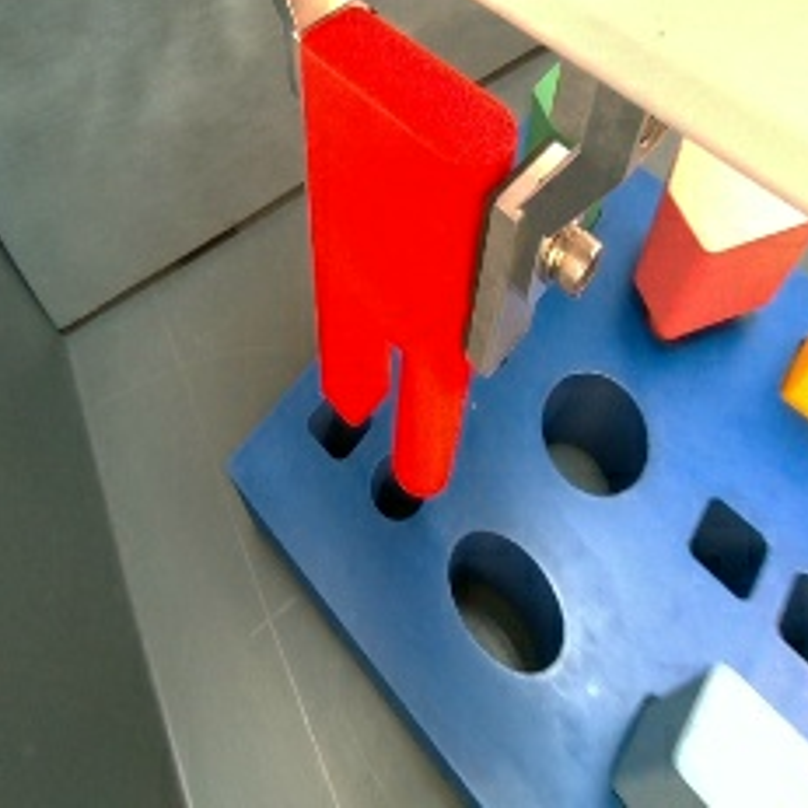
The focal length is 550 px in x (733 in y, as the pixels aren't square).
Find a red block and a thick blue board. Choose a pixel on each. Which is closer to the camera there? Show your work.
Red block: at (404, 152), depth ≈ 11.6 cm
Thick blue board: at (641, 613), depth ≈ 19.3 cm
Comparison: 11.6 < 19.3
Closer: red block
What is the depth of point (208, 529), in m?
0.268
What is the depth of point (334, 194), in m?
0.142
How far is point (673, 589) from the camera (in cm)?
19.6
